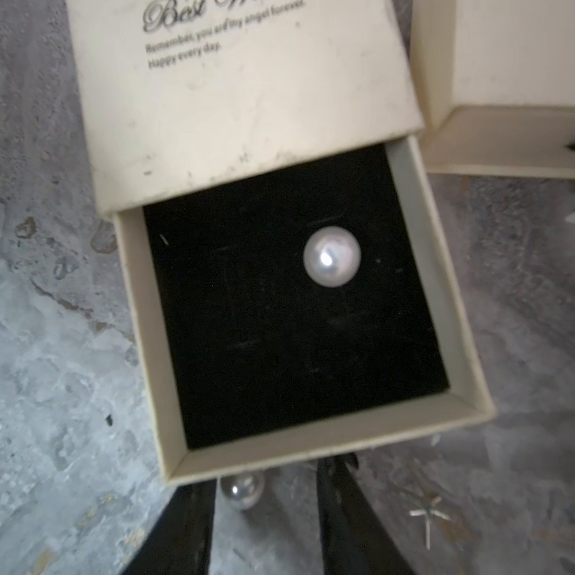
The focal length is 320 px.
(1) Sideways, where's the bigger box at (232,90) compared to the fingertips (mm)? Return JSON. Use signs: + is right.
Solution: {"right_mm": -11}
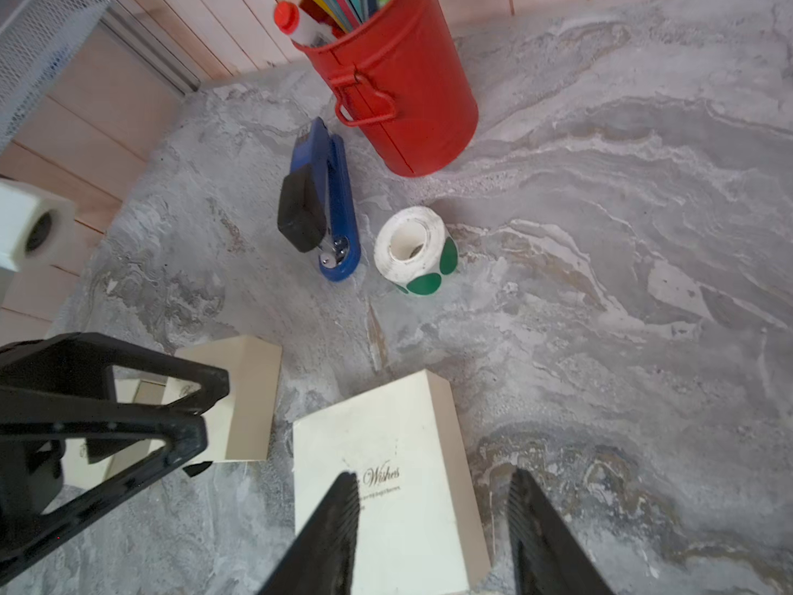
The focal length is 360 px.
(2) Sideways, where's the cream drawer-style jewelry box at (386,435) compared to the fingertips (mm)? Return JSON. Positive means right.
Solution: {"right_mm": -28}
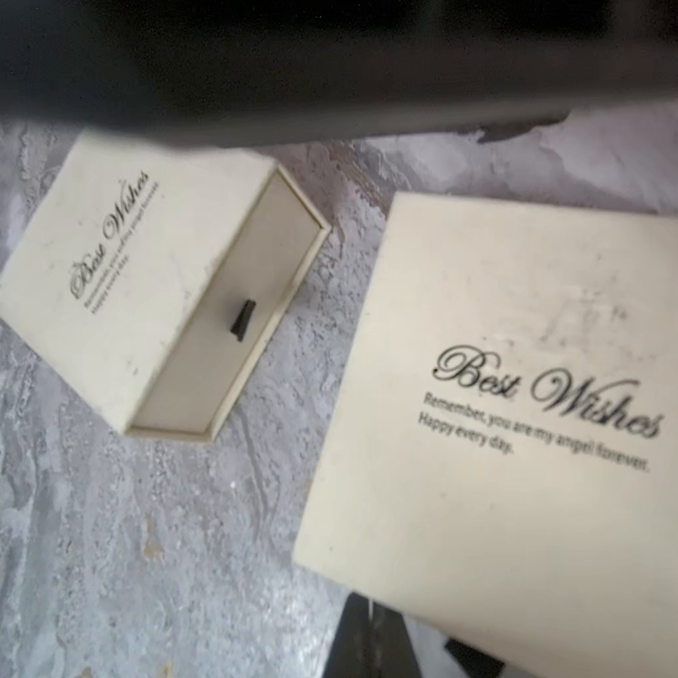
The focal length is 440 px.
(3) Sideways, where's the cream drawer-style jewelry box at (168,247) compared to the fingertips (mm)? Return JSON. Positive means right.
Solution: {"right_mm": -58}
